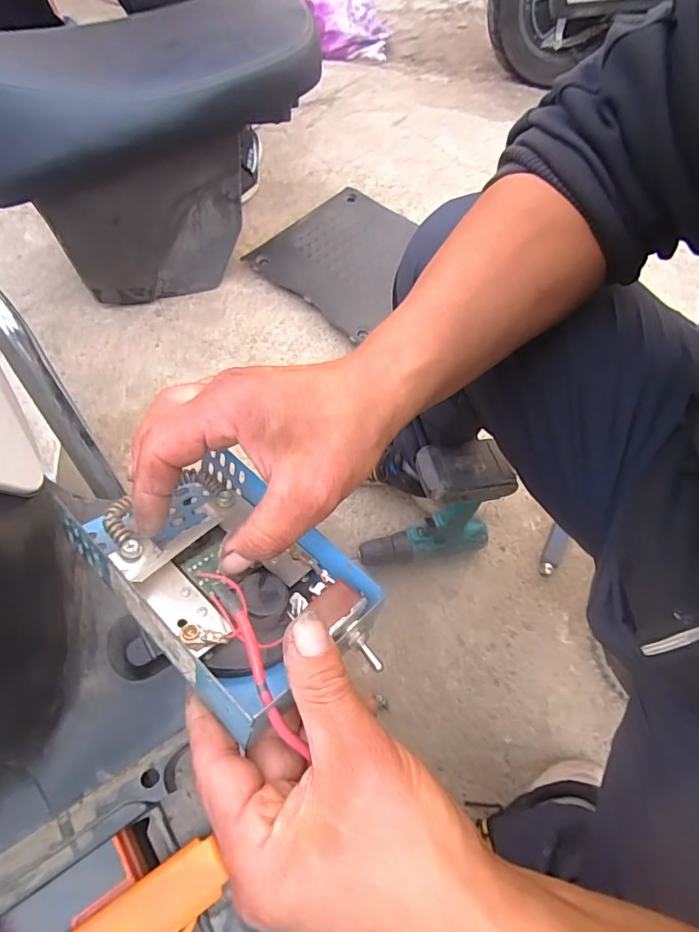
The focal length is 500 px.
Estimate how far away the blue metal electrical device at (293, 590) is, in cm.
26.5
